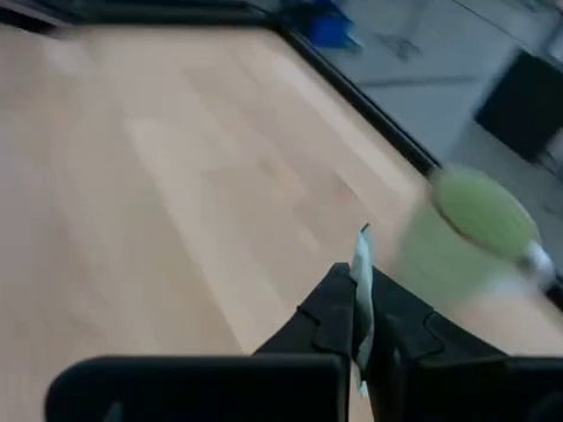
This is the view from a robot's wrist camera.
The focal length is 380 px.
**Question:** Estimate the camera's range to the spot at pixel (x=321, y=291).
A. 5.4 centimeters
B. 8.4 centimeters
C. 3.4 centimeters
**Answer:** B.

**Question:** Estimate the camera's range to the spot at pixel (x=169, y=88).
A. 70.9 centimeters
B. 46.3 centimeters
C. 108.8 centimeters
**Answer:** B.

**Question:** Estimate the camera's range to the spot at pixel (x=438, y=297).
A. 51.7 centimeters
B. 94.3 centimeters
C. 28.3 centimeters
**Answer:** C.

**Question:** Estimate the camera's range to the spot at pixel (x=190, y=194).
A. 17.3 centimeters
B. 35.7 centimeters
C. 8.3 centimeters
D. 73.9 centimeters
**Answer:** B.

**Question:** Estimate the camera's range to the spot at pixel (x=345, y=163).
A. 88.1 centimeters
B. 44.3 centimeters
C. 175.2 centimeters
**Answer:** B.

